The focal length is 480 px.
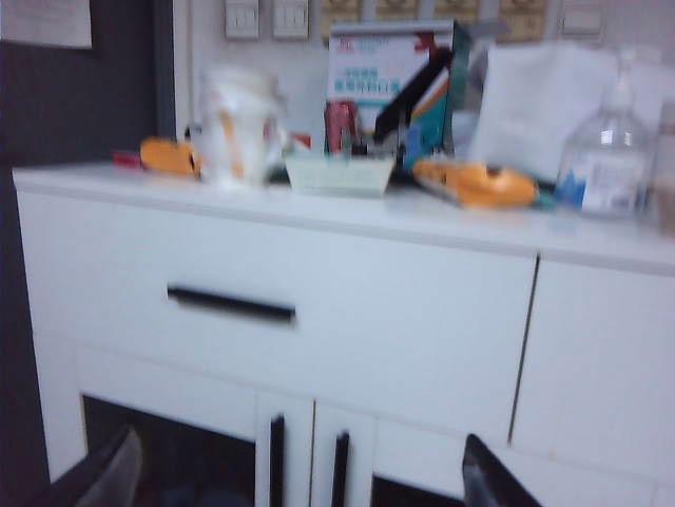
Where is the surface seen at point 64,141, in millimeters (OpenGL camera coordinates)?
(-693, 276, -1200)

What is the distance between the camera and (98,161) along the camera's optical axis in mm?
1259

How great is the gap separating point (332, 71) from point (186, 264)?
557 mm

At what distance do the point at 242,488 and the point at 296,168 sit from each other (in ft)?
1.289

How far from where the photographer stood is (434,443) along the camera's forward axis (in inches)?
19.02

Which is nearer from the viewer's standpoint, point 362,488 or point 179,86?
point 362,488

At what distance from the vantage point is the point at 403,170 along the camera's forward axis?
68.9 centimetres

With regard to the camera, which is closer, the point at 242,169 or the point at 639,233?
the point at 639,233

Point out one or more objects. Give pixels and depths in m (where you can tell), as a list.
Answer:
- white jug [237,127]: 0.548 m
- clear bottle [606,158]
- box [396,79]: 0.878 m
- door handles [276,459]: 0.539 m

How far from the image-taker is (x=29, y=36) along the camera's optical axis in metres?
1.086

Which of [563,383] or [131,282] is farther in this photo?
[131,282]

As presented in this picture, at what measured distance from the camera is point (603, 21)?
0.938m

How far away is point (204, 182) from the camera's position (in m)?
0.583

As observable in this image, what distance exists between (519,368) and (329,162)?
0.291 metres

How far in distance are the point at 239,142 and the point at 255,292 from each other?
17.7 cm

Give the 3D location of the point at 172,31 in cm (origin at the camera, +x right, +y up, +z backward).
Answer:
(-43.6, 56.1, -122.7)

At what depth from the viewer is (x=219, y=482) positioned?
604mm

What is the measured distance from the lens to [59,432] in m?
0.659
